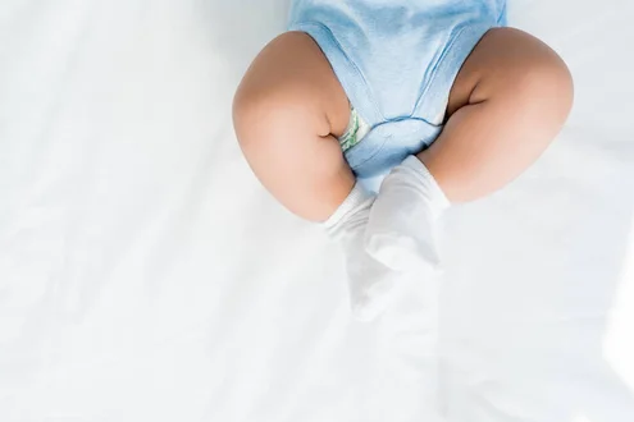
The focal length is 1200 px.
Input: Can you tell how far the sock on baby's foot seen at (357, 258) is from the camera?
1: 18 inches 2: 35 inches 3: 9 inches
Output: 2
